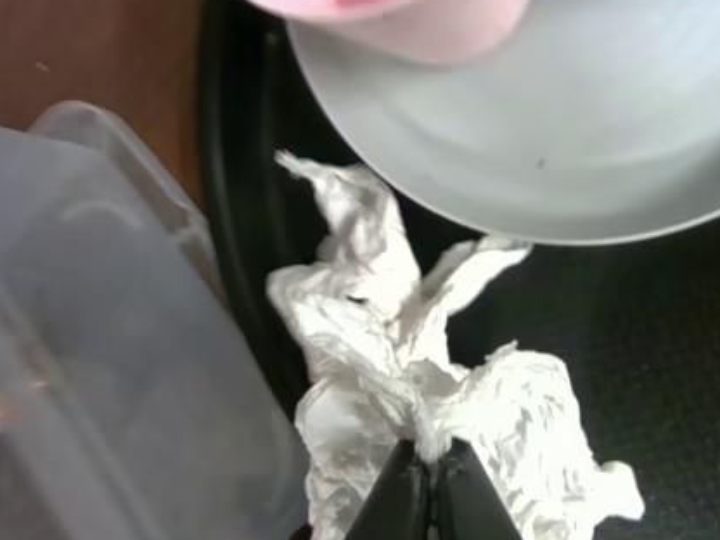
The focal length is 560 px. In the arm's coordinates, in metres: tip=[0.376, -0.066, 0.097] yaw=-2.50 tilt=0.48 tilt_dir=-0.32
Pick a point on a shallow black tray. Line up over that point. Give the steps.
Shallow black tray: at (667, 314)
Going straight down, the gripper lands at: (522, 342)
Offset right in the picture ≈ 0.046 m
Offset up in the picture ≈ 0.012 m
Picture right, in the arm's axes = (cos(yaw), sin(yaw)) = (cos(-2.50), sin(-2.50)) = (-0.801, -0.598)
Picture up, in the arm's axes = (-sin(yaw), cos(yaw)) = (0.598, -0.801)
Move = offset right × picture right + offset up × picture up = 0.046 × (-0.801, -0.598) + 0.012 × (0.598, -0.801) = (-0.030, -0.037) m
New position = tip + move = (0.376, -0.066) + (-0.030, -0.037) = (0.346, -0.103) m
Length of the move = √((-0.030)² + (-0.037)²) = 0.048 m
Lined up already (within 0.02 m)? 0.048 ≥ 0.02, so no
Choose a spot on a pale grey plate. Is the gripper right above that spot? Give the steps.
Pale grey plate: at (689, 68)
Going straight down, the gripper lands at: (522, 342)
Offset right in the picture ≈ 0.049 m
Offset up in the picture ≈ 0.088 m
Picture right, in the arm's axes = (cos(yaw), sin(yaw)) = (cos(-2.50), sin(-2.50)) = (-0.801, -0.598)
Picture up, in the arm's axes = (-sin(yaw), cos(yaw)) = (0.598, -0.801)
Move = offset right × picture right + offset up × picture up = 0.049 × (-0.801, -0.598) + 0.088 × (0.598, -0.801) = (0.013, -0.100) m
New position = tip + move = (0.376, -0.066) + (0.013, -0.100) = (0.389, -0.166) m
Length of the move = √(0.013² + (-0.100)²) = 0.101 m
Lined up (within 0.02 m)? 0.101 ≥ 0.02, so no
